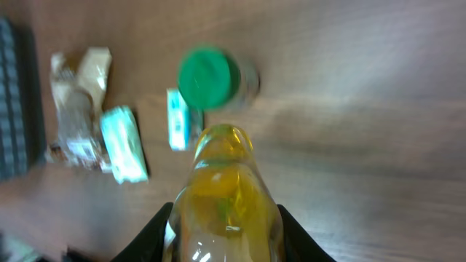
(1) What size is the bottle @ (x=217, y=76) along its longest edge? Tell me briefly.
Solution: 9.3 cm end to end.
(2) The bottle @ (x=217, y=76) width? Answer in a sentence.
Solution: It's about 5.8 cm across.
